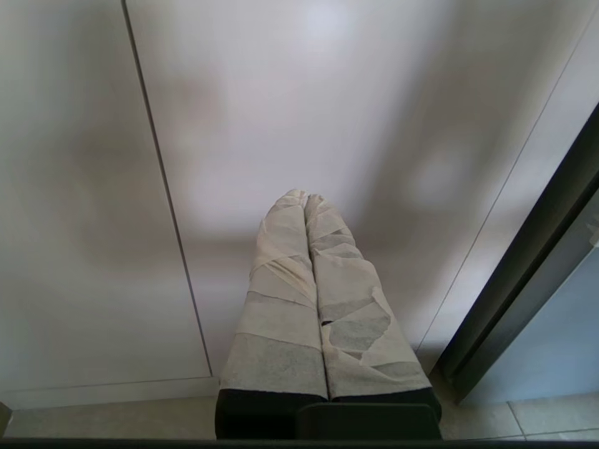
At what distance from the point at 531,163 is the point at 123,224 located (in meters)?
0.546

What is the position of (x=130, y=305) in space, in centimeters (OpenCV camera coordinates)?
(-28.6, 13.6, 66.1)

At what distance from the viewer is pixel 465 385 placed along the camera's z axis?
973 millimetres

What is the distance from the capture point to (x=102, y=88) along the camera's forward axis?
391 millimetres

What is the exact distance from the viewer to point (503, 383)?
0.954 metres

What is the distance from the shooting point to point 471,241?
660mm

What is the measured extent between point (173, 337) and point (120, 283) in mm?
192

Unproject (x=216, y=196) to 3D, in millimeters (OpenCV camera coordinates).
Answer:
(-107, -36, 513)

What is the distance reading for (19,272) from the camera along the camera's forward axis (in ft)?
1.851

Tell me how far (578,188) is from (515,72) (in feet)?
0.726

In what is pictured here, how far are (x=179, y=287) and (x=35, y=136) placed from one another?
0.314 metres

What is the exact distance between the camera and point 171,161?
0.464 meters

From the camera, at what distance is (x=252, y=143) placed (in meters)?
0.463

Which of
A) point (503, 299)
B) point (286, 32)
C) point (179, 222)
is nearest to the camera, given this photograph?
point (286, 32)

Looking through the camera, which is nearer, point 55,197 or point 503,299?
point 55,197

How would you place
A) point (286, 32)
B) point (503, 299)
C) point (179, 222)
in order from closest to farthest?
point (286, 32) → point (179, 222) → point (503, 299)

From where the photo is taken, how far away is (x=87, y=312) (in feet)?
2.165

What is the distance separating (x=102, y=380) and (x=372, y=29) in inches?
33.76

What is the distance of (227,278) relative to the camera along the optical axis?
2.107 feet

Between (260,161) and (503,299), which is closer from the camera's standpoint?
(260,161)

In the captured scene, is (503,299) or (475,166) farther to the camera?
(503,299)

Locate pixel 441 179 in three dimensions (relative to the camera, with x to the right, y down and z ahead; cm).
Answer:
(18.6, -5.9, 55.0)

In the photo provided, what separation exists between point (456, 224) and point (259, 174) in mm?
316
